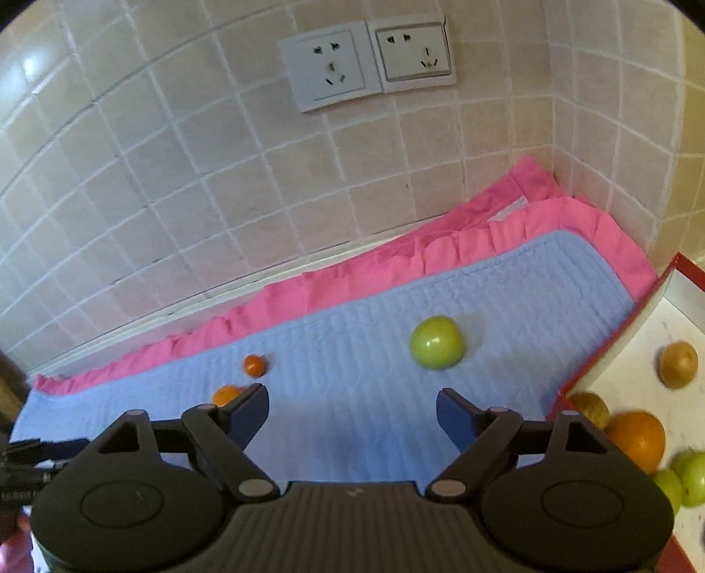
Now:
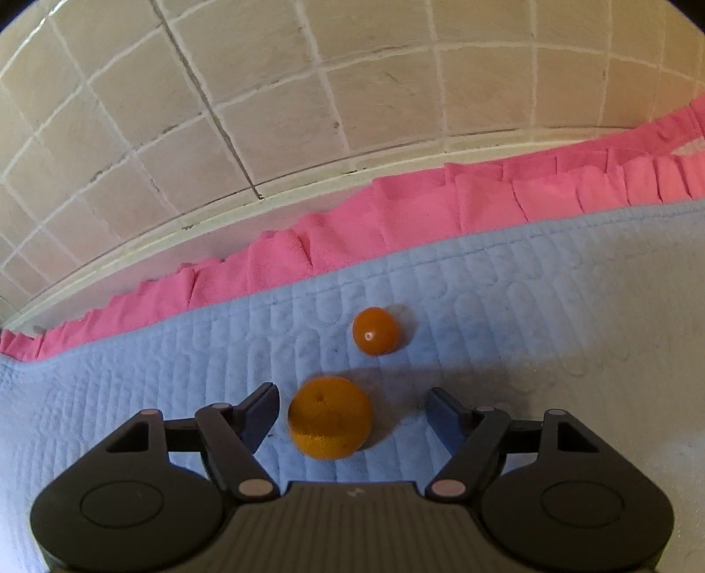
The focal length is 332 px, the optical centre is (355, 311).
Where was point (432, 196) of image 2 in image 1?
[295, 293]
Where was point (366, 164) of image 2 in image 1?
[262, 276]
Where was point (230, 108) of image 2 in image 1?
[187, 251]
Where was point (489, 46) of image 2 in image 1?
[317, 199]
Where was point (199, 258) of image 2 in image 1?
[177, 332]
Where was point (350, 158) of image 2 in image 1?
[252, 273]
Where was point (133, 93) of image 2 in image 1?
[135, 240]
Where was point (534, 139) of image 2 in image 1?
[365, 244]
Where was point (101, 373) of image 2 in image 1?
[119, 398]
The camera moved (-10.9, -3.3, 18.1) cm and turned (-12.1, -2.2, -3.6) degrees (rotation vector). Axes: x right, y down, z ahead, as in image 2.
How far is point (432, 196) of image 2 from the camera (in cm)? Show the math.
Match in image 1: (295, 293)
Lens distortion: too large to triangulate
Estimated depth ≈ 21.5 cm
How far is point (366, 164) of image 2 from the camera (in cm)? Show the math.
Match in image 1: (262, 276)
Lens distortion: too large to triangulate
Estimated depth ≈ 23.1 cm
